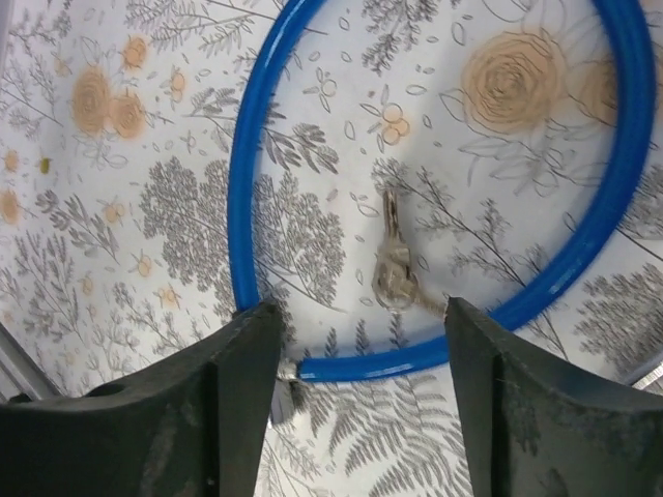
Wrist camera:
Please report the distance between the lens and the point at (507,302). Reply in plain English. -> Maybe 17.3 cm.
Distance of the point at (278,352) from camera < 10 cm? -> no
What depth does the camera see the point at (246,207) at? Reply in plain English. -> It's 23.9 cm away.
Find the depth of the point at (420,108). Reply in plain English. -> Depth: 19.3 cm.
Need the closer of the point at (521,196) and the point at (168,381) to the camera. Reply in plain English. -> The point at (168,381) is closer.
please estimate depth for the point at (343,133)
Reply in plain English. -> Maybe 21.5 cm.
How far off is the point at (246,207) from the point at (168,381)? Reply in plain English. -> That's roughly 16.4 cm.
